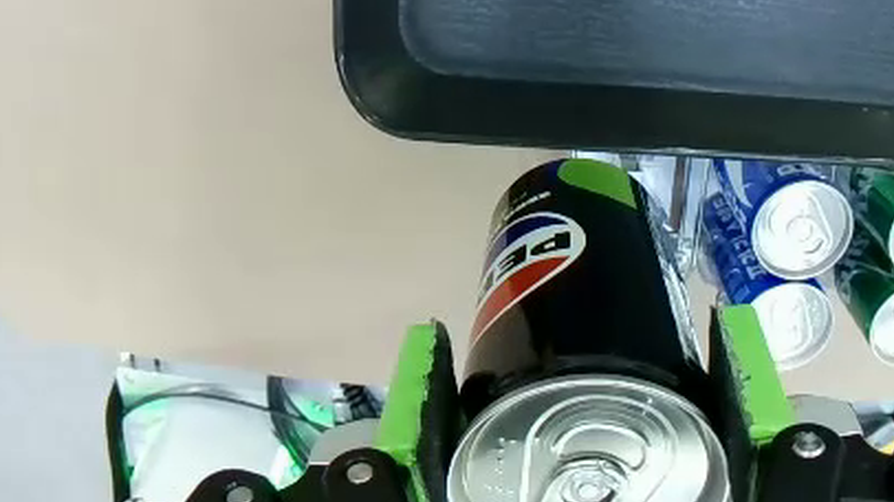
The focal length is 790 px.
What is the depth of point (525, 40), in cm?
32.9
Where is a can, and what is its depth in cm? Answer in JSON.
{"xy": [798, 214], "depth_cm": 37.6}
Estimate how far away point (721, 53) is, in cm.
33.0
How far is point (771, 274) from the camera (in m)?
0.40
